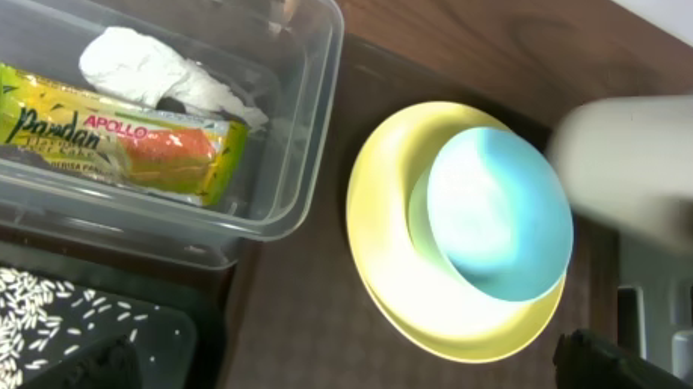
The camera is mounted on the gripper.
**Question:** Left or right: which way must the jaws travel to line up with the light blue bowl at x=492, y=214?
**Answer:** right

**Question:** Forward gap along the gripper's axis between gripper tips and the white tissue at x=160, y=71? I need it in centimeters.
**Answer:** 20.4

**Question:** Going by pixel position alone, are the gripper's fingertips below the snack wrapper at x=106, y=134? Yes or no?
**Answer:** yes

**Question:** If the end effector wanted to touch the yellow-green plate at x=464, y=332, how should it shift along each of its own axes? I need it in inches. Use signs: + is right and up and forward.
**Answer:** (+3.2, -6.8, +7.6)

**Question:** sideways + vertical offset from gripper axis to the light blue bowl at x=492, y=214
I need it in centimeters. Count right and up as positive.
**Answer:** (+11.0, -11.2)

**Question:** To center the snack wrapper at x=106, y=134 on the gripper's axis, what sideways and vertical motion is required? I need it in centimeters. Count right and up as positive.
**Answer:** (-13.3, -2.1)

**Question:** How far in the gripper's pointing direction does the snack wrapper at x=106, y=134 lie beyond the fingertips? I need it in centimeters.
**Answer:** 18.2

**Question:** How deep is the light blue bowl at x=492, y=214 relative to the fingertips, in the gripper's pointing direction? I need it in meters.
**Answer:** 0.254

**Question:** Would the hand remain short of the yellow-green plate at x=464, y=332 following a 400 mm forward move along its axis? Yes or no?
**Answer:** no

